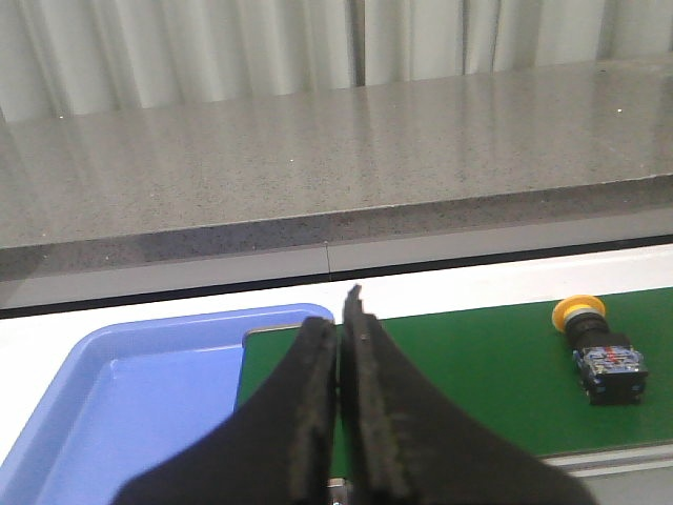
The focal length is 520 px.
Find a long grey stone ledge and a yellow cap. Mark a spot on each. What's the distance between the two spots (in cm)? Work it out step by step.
Long grey stone ledge: pixel (564, 142), depth ≈ 73.2 cm
Yellow cap: pixel (575, 302), depth ≈ 42.0 cm
Offset across the image ≈ 22.1 cm
Depth offset = 73.2 - 42.0 = 31.2 cm
Total distance = sqrt(offset across the image^2 + depth offset^2) = sqrt(22.1^2 + 31.2^2) = 38.2 cm
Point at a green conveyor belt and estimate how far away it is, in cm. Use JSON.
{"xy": [501, 362], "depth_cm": 39.4}
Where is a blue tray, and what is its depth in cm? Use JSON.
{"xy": [143, 388], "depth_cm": 50.2}
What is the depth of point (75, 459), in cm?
43.4
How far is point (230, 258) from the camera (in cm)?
61.9
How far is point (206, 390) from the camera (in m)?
0.492
